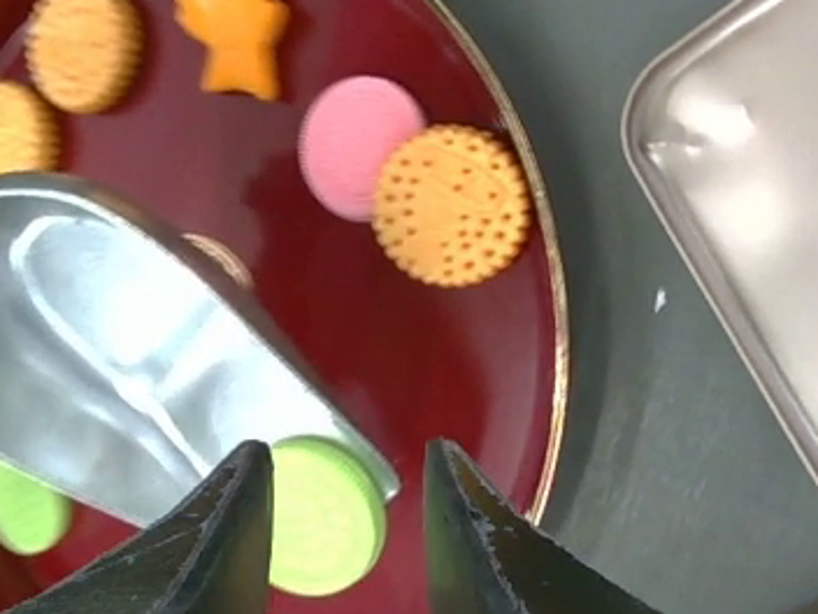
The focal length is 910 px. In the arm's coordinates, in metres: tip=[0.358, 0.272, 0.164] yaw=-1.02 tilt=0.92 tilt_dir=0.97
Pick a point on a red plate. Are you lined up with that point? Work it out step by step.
Red plate: pixel (419, 361)
Spot straight below the gripper: (557, 387)
Offset right in the image: about -0.051 m
Offset up in the image: about 0.003 m
Image right, in the arm's axes = (cos(yaw), sin(yaw)) = (cos(-1.02), sin(-1.02)) = (0.523, -0.852)
Image up, in the arm's axes = (-sin(yaw), cos(yaw)) = (0.852, 0.523)
Move = offset right * image right + offset up * image up = -0.051 * (0.523, -0.852) + 0.003 * (0.852, 0.523) = (-0.024, 0.045) m
New position = tip + move = (0.358, 0.272) + (-0.024, 0.045) = (0.334, 0.317) m
Distance to move = sqrt((-0.024)^2 + 0.045^2) = 0.051 m
Lined up (within 0.02 m)? 0.051 >= 0.02, so no
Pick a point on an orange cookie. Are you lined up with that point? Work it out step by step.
Orange cookie: pixel (449, 194)
Spot straight below the gripper: (557, 387)
Offset right in the image: about -0.034 m
Offset up in the image: about 0.056 m
Image right, in the arm's axes = (cos(yaw), sin(yaw)) = (cos(-1.02), sin(-1.02)) = (0.523, -0.852)
Image up, in the arm's axes = (-sin(yaw), cos(yaw)) = (0.852, 0.523)
Move = offset right * image right + offset up * image up = -0.034 * (0.523, -0.852) + 0.056 * (0.852, 0.523) = (0.030, 0.058) m
New position = tip + move = (0.358, 0.272) + (0.030, 0.058) = (0.388, 0.330) m
Distance to move = sqrt(0.030^2 + 0.058^2) = 0.065 m
Lined up (within 0.02 m)? 0.065 >= 0.02, so no
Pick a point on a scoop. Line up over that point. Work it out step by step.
Scoop: pixel (56, 329)
Spot straight below the gripper: (557, 387)
Offset right in the image: about -0.110 m
Offset up in the image: about 0.016 m
Image right, in the arm's axes = (cos(yaw), sin(yaw)) = (cos(-1.02), sin(-1.02)) = (0.523, -0.852)
Image up, in the arm's axes = (-sin(yaw), cos(yaw)) = (0.852, 0.523)
Move = offset right * image right + offset up * image up = -0.110 * (0.523, -0.852) + 0.016 * (0.852, 0.523) = (-0.044, 0.102) m
New position = tip + move = (0.358, 0.272) + (-0.044, 0.102) = (0.314, 0.374) m
Distance to move = sqrt((-0.044)^2 + 0.102^2) = 0.111 m
Lined up already (within 0.02 m)? 0.111 >= 0.02, so no
